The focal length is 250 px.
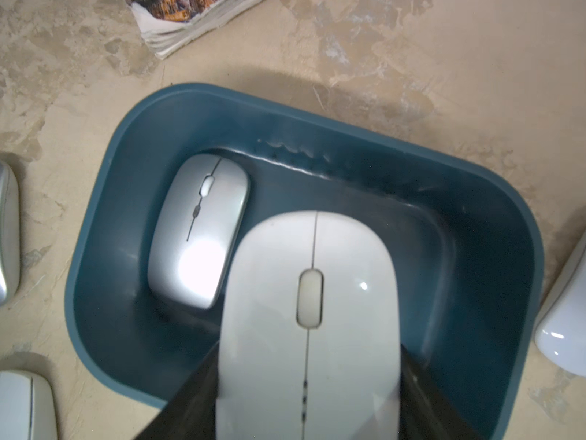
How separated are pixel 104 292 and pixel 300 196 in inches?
5.58

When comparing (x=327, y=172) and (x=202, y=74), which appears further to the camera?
(x=202, y=74)

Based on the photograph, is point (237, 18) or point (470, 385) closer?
point (470, 385)

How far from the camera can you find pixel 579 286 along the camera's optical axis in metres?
0.16

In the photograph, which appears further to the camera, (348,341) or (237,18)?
(237,18)

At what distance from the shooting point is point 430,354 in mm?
184

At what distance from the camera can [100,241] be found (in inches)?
6.14

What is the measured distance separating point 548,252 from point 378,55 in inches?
7.99

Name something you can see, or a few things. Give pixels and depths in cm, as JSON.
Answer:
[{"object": "mouse", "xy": [307, 323], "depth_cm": 7.5}]

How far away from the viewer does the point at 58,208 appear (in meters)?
0.22

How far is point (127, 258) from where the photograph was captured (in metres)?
0.18

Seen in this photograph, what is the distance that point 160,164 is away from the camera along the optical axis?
0.595ft

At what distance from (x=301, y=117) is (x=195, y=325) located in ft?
0.53

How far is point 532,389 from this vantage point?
0.593 feet

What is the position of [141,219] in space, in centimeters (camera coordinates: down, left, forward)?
(0.0, 10.6, 18.2)

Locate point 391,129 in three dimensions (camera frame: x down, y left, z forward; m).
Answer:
(-0.069, -0.082, 0.198)

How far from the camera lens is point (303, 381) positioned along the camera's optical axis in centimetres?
7.1

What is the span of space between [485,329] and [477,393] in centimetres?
3.4
